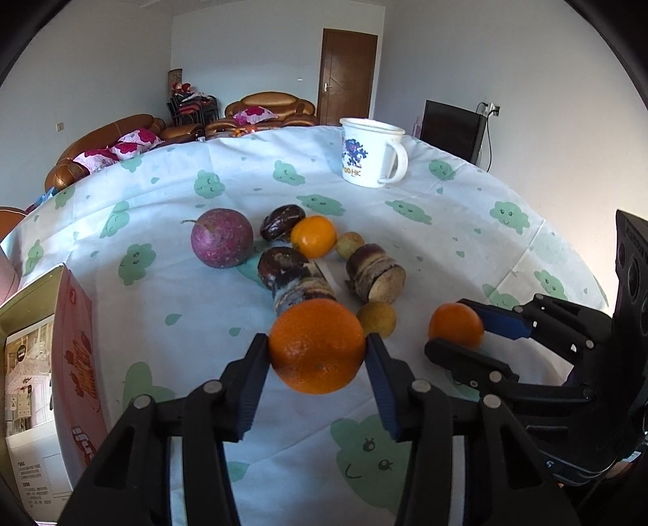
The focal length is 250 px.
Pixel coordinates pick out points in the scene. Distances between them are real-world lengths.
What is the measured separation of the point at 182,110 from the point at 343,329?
419.2cm

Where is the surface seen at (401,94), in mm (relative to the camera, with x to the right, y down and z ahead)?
(1115, -2416, 2472)

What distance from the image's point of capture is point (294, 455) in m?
0.102

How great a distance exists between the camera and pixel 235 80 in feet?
9.533

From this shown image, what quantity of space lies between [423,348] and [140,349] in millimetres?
197

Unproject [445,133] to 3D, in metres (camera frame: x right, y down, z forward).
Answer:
(0.873, -0.973, 1.309)

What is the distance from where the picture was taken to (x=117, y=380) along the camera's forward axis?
114 mm

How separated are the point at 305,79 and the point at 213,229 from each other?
13.927ft

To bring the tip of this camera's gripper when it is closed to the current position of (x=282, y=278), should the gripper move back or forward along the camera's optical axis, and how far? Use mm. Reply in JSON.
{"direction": "forward", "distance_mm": 26}

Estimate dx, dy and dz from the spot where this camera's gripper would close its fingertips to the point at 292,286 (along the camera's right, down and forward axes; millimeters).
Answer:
(-14, -29, 15)

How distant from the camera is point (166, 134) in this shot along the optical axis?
94.69 inches

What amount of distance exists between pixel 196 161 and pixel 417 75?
305.5 cm

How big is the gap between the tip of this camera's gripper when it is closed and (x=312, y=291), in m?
0.029

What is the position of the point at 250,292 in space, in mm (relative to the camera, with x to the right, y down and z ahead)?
(-50, 12, 183)

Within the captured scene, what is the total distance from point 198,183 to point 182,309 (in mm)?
232

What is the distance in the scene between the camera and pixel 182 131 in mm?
2477

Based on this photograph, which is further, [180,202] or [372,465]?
[180,202]

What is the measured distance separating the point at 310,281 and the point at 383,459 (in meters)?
0.111

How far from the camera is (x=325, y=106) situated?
3.385 m

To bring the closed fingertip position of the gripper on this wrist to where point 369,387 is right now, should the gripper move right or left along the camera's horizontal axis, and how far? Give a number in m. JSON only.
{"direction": "right", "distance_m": 0.031}

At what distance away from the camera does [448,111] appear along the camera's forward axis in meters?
1.214

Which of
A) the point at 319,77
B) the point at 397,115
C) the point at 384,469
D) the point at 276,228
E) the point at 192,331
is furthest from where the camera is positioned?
the point at 319,77

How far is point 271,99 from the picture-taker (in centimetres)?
290.9

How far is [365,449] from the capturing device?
0.106 metres

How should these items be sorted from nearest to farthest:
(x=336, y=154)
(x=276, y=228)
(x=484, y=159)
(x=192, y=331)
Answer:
1. (x=192, y=331)
2. (x=276, y=228)
3. (x=336, y=154)
4. (x=484, y=159)

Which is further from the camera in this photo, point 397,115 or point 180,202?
point 397,115

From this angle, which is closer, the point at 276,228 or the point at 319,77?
the point at 276,228
